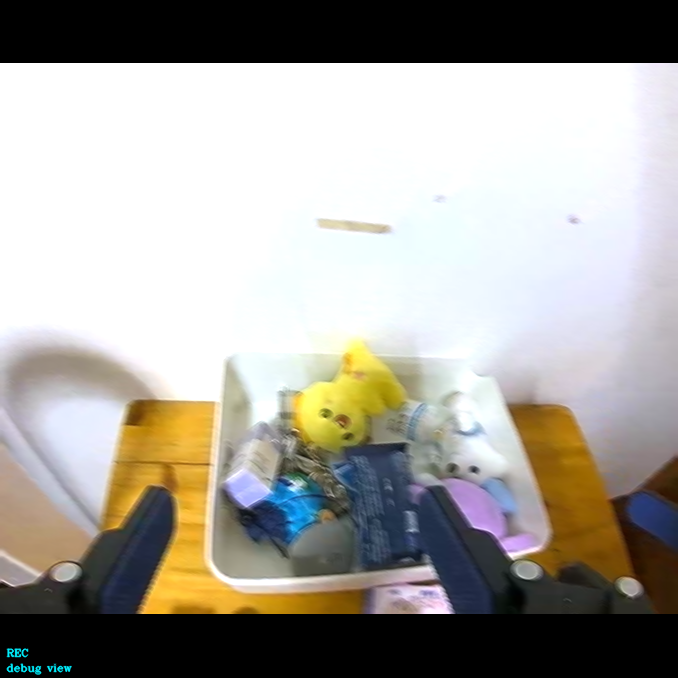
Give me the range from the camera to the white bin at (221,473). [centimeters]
29.2
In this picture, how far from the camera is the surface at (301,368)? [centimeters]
39.7
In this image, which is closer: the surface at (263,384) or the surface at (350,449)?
surface at (350,449)
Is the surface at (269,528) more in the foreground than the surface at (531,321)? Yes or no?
Yes
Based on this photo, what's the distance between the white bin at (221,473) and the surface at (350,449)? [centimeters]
11.1
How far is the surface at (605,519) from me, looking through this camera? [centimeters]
38.0
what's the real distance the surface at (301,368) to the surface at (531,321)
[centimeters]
25.3
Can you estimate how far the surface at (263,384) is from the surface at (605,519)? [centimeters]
46.6
